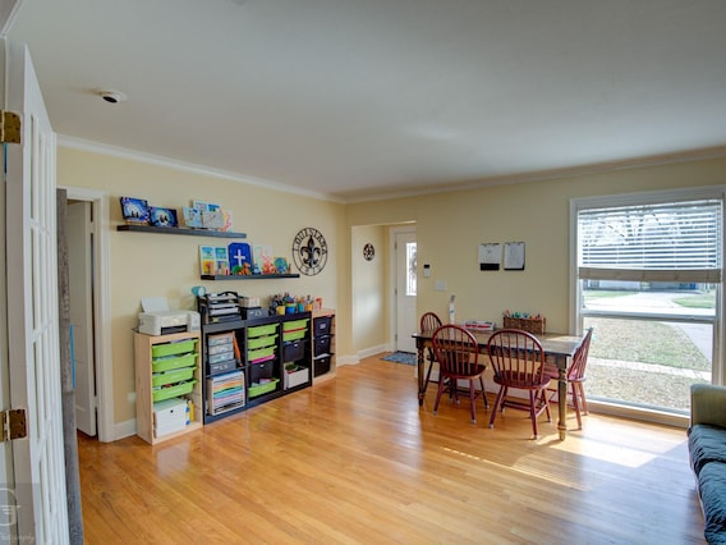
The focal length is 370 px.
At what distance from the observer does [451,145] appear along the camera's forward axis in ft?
10.0

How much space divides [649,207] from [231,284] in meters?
4.24

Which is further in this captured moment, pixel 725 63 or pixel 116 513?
pixel 116 513

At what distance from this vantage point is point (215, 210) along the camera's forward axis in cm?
384

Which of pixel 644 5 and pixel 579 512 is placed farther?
pixel 579 512

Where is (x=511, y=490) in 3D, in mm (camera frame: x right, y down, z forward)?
(975, 1423, 2414)

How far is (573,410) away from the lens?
372cm

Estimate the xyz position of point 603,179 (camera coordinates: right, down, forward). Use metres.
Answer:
(2.39, -0.92, 3.62)

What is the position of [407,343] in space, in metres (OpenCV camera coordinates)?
(0.75, 1.19, 6.28)

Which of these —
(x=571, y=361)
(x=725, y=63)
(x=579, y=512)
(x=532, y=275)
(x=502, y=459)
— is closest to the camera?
(x=725, y=63)

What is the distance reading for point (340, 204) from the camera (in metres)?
5.54

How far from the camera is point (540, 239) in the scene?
3.98 metres

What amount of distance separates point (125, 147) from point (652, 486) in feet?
15.4

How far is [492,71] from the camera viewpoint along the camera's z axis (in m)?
1.87

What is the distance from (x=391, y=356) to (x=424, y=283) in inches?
68.9

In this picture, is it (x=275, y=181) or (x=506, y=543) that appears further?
(x=275, y=181)

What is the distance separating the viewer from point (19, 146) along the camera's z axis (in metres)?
1.09

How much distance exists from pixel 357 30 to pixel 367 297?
183 inches

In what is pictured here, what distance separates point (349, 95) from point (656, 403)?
3.85 meters

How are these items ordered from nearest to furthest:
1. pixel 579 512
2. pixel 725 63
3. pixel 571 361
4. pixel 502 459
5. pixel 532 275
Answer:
pixel 725 63, pixel 579 512, pixel 502 459, pixel 571 361, pixel 532 275

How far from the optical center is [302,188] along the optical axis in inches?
190

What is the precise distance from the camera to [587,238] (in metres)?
3.76

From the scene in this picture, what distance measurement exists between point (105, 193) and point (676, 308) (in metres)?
5.12
